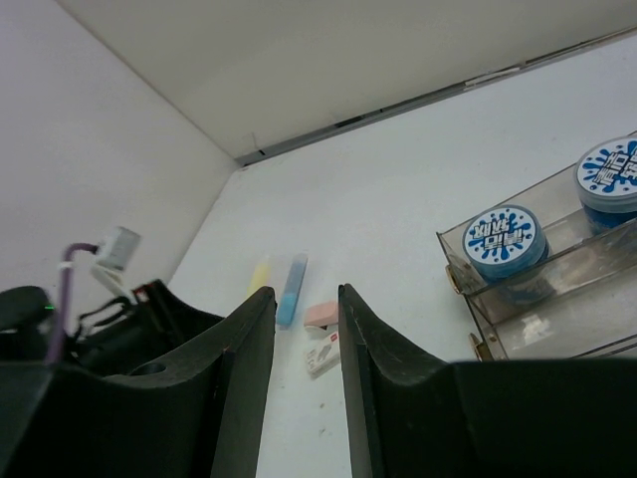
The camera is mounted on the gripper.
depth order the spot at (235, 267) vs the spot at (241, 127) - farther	the spot at (241, 127)
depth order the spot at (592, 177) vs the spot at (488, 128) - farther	the spot at (488, 128)
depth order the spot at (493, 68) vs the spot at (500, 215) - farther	the spot at (493, 68)
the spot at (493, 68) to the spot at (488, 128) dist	14 cm
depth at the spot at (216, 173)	99 cm
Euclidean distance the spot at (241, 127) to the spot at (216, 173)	15 cm
